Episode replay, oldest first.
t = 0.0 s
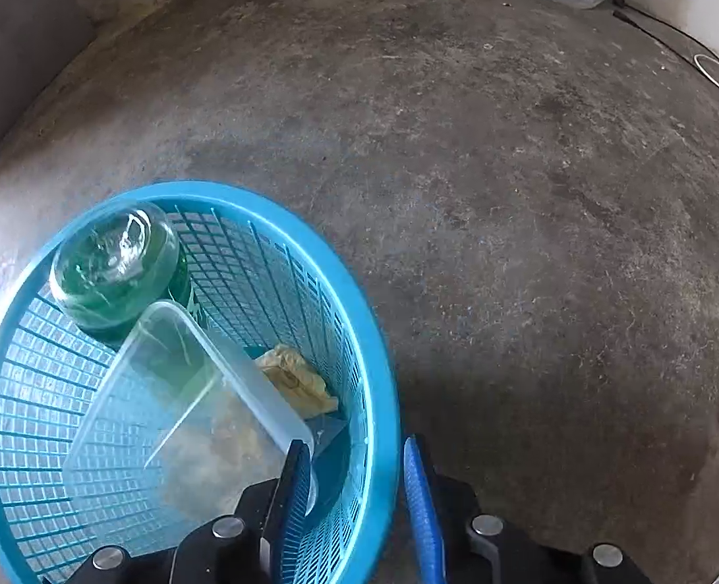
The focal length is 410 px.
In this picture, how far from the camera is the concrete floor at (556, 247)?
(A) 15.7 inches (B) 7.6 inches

(A)

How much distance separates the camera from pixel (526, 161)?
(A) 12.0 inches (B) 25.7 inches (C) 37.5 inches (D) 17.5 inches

(D)

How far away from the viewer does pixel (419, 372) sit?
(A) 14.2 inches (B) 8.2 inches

(A)

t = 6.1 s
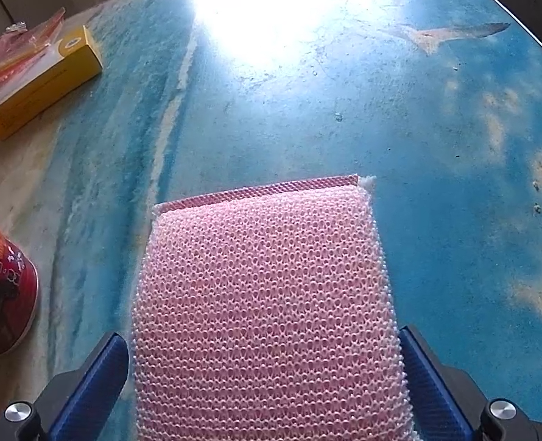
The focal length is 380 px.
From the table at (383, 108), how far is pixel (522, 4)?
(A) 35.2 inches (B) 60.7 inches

(A)

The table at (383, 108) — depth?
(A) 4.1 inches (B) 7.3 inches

(B)

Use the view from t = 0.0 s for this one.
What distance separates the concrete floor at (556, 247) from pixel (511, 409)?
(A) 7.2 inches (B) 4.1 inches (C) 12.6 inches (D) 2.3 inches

(A)

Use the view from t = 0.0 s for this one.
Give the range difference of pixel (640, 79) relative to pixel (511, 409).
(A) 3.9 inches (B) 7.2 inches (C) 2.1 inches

(B)

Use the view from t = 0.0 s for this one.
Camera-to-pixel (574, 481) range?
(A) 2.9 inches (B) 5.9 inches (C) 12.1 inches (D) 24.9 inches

(C)

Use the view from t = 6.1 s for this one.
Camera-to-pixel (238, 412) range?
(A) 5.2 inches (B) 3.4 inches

(B)

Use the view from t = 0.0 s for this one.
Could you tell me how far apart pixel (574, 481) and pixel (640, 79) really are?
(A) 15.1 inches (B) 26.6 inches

(B)

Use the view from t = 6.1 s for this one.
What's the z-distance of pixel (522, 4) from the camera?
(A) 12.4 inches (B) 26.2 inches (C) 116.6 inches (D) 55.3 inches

(B)

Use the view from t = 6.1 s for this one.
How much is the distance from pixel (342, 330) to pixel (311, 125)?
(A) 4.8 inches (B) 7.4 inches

(A)

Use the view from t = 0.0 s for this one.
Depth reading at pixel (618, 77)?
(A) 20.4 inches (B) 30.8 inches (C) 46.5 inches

(A)

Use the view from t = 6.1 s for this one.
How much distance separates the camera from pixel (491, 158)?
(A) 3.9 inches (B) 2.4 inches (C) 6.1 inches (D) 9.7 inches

(C)

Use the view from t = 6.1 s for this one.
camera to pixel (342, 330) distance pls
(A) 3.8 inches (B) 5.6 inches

(A)

